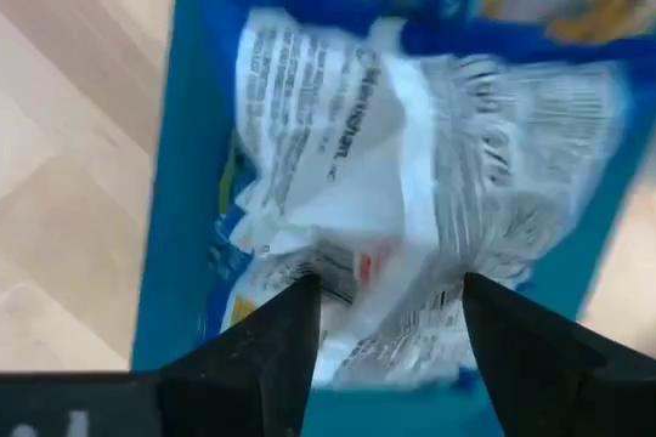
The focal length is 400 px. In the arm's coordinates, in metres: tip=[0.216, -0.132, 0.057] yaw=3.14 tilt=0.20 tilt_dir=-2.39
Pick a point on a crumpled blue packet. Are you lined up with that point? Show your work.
Crumpled blue packet: pixel (399, 158)
Where the gripper would land: (398, 288)
Gap right in the picture ~ -0.003 m
Gap up in the picture ~ 0.036 m
Picture right, in the arm's axes = (cos(yaw), sin(yaw)) = (cos(3.14), sin(3.14)) = (-1.000, 0.002)
Picture up, in the arm's axes = (-sin(yaw), cos(yaw)) = (-0.002, -1.000)
Move = gap right * picture right + gap up * picture up = -0.003 * (-1.000, 0.002) + 0.036 * (-0.002, -1.000) = (0.003, -0.036) m
New position = tip + move = (0.216, -0.132) + (0.003, -0.036) = (0.219, -0.168) m
Length of the move = sqrt(0.003**2 + (-0.036)**2) = 0.036 m
Lined up (within 0.02 m)? 0.036 >= 0.02, so no
